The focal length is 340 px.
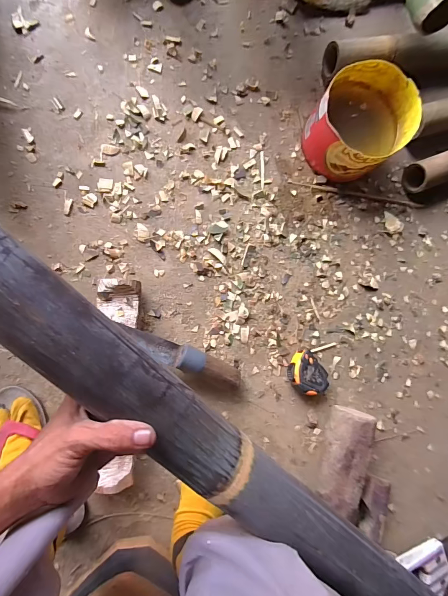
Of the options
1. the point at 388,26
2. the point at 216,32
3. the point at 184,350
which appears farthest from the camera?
the point at 388,26

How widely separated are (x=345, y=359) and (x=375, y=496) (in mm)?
219

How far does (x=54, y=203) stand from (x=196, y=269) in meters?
0.252

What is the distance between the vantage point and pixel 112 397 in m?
0.232

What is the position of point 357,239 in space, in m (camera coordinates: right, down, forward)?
(0.234, -0.102, 0.636)

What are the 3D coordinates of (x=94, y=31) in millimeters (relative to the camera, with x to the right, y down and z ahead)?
(-215, -432, 565)

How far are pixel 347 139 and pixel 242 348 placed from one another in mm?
439

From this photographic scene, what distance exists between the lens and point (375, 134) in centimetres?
64.8

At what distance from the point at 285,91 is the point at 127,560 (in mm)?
801

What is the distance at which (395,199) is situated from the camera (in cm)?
65.5

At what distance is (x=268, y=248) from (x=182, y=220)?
0.514ft

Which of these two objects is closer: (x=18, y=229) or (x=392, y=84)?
(x=18, y=229)

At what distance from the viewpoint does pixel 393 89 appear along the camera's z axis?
23.46 inches

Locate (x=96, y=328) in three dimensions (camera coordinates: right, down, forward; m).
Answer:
(-0.093, 0.023, 0.235)

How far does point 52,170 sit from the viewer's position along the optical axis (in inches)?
21.04

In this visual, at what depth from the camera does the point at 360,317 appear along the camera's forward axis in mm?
619

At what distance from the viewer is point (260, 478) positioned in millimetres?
274

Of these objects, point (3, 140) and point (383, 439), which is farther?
point (383, 439)

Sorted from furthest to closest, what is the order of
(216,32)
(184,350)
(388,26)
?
1. (388,26)
2. (216,32)
3. (184,350)

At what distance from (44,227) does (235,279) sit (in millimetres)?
320

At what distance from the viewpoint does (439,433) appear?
61.5 cm

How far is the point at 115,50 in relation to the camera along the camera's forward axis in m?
0.571

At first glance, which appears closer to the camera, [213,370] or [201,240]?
[213,370]
